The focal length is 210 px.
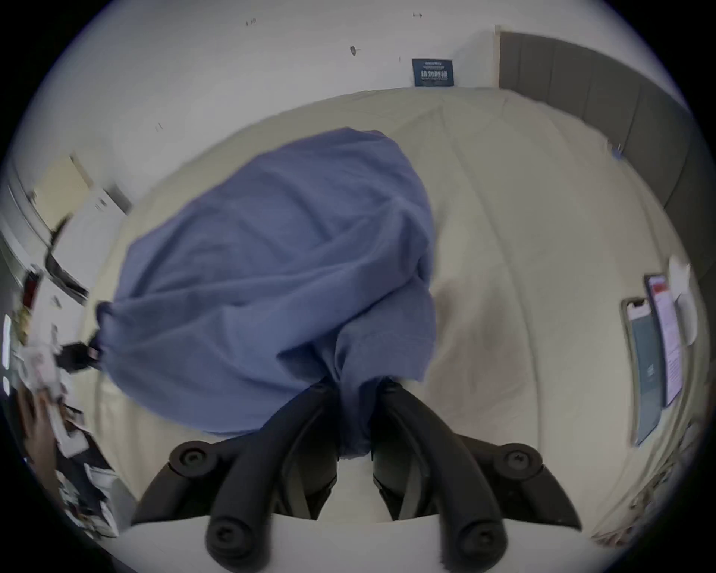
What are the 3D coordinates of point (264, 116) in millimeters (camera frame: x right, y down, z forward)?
(-403, -734, 658)

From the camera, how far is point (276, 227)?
0.199 m

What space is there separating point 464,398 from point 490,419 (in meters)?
0.022

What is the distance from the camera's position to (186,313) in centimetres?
18.5

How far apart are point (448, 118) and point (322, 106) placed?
1.407ft

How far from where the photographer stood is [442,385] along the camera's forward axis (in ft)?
0.367

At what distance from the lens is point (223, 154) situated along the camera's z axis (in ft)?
1.455

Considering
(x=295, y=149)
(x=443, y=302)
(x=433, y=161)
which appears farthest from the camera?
(x=295, y=149)

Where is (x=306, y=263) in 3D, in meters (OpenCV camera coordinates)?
(-0.042, -0.019, 0.168)

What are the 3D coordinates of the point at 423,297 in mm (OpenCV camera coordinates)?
(43, 7, 135)

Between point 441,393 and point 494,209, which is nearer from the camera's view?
point 441,393

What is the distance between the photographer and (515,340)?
0.112 metres

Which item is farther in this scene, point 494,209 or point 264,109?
point 264,109

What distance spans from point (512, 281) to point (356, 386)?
5.16 inches

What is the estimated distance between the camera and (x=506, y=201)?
16.3cm

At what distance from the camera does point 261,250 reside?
194 mm

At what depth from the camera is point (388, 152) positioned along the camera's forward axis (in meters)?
0.202

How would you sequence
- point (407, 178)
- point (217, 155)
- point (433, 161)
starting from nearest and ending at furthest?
point (407, 178) → point (433, 161) → point (217, 155)

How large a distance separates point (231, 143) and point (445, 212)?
71.6cm

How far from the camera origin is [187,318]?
184 mm

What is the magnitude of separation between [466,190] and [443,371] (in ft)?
0.556

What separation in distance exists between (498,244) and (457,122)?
26.7 cm
